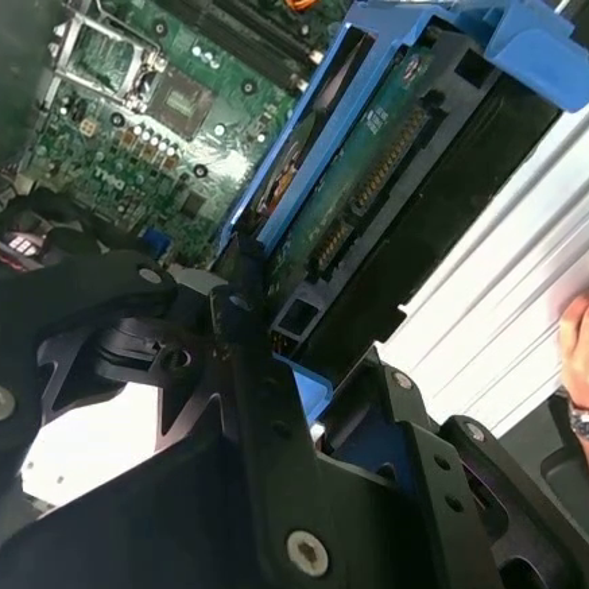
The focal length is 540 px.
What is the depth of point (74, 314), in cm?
9.2
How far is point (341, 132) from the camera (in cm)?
13.5
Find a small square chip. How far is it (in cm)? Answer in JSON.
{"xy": [181, 104], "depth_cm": 40.7}
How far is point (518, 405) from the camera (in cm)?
55.4
